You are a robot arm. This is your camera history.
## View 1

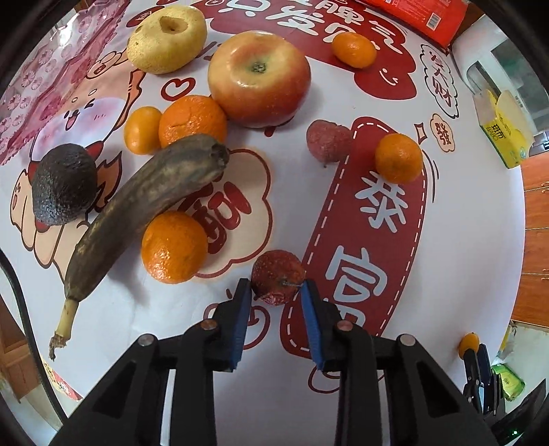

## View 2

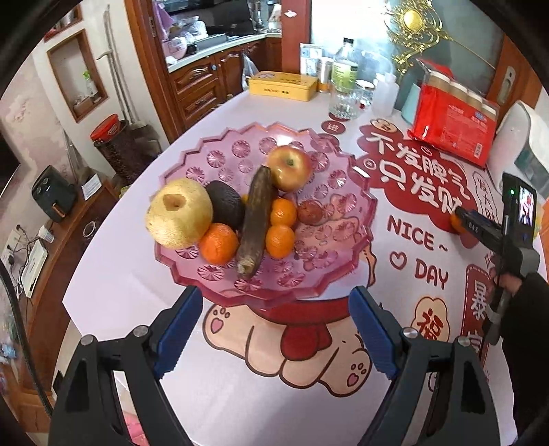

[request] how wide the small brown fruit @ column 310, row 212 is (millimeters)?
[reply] about 33 millimetres
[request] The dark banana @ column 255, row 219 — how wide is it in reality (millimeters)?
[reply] about 30 millimetres
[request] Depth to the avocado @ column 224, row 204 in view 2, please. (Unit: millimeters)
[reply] about 239 millimetres
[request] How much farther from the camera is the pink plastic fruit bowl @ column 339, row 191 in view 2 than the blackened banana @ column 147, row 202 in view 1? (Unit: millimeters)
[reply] 173 millimetres
